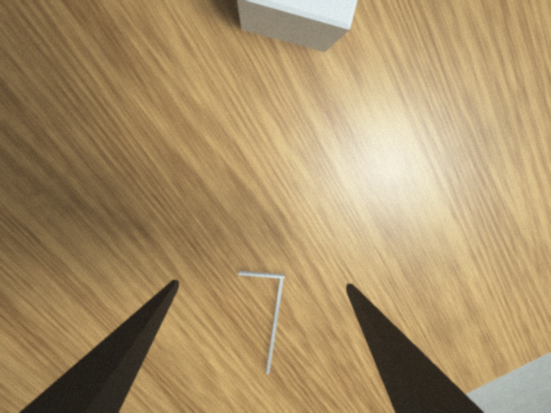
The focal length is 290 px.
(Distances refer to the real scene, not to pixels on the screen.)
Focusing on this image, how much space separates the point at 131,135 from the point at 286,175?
0.09 m

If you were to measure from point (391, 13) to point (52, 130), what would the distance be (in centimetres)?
18.9

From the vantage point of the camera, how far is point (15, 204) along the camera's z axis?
167mm

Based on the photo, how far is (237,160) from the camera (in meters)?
0.17

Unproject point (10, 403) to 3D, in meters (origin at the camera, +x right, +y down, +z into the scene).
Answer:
(-0.188, 0.140, 0.208)

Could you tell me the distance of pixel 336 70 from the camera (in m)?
0.16

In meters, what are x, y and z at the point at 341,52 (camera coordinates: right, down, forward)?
(0.035, -0.082, 0.155)

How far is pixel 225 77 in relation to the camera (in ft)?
0.51

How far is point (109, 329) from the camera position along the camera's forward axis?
195 millimetres

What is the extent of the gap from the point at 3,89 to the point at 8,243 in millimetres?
87

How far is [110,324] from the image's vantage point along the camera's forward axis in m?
0.19

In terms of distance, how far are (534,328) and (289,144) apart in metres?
0.23

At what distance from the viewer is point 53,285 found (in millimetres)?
184

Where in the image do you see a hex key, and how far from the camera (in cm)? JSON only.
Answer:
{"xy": [275, 311], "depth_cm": 19.7}

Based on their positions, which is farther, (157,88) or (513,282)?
(513,282)

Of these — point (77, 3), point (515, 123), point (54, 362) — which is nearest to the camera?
point (77, 3)

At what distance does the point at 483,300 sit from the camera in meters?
0.21

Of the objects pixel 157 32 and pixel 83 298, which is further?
pixel 83 298
